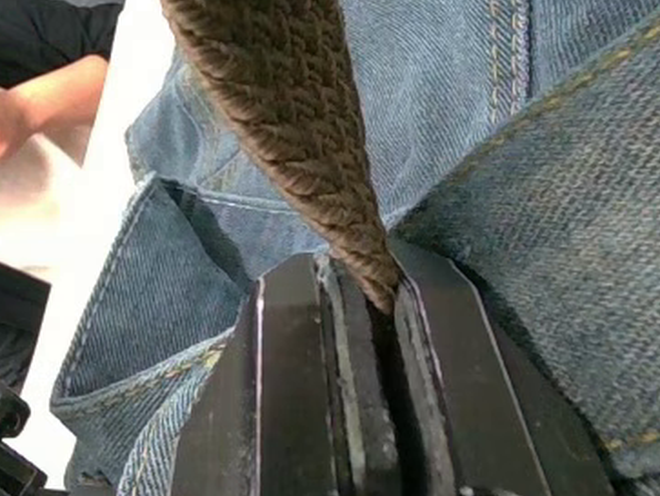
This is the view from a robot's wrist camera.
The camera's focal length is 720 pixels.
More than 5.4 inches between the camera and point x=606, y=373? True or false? false
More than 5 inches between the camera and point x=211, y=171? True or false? true
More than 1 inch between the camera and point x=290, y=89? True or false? true
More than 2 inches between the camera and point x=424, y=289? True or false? true
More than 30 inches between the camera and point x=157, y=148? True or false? false
